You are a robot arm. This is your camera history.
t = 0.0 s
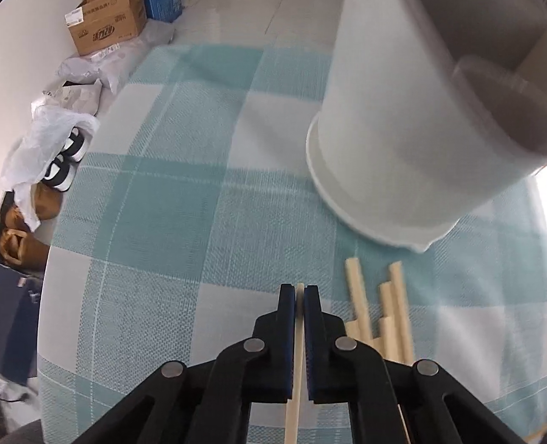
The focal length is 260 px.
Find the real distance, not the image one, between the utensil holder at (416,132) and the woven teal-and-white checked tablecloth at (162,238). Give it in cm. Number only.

13.1

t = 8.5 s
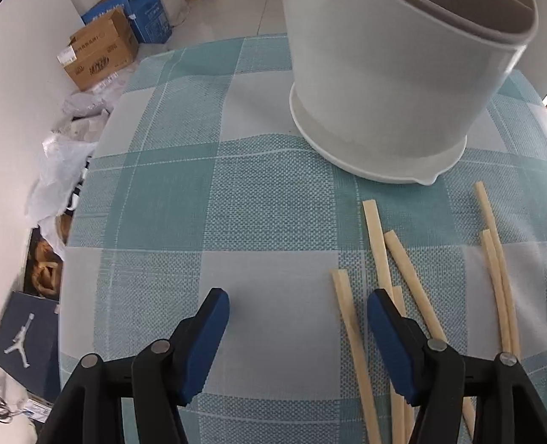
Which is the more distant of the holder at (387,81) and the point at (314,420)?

point at (314,420)

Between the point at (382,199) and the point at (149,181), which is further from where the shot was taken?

point at (149,181)

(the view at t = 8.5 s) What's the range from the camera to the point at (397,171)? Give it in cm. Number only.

11.7

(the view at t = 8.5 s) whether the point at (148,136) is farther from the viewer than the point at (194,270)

yes

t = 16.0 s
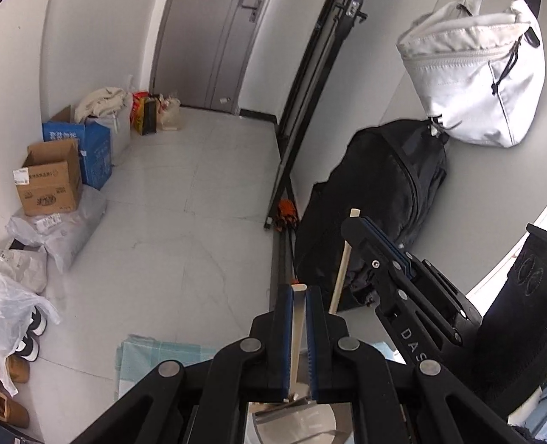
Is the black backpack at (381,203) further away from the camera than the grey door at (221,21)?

no

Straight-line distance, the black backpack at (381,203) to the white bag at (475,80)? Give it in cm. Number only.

25.0

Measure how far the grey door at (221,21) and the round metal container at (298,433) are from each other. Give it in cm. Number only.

238.5

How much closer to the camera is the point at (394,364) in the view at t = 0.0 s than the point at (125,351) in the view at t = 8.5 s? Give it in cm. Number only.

5.0

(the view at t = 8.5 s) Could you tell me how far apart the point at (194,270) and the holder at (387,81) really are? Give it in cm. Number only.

12.0

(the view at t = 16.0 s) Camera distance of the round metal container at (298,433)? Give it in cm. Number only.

20.0

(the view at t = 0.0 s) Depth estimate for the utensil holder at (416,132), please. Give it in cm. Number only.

6.8

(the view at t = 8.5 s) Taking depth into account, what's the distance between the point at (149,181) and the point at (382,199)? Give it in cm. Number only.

14.0

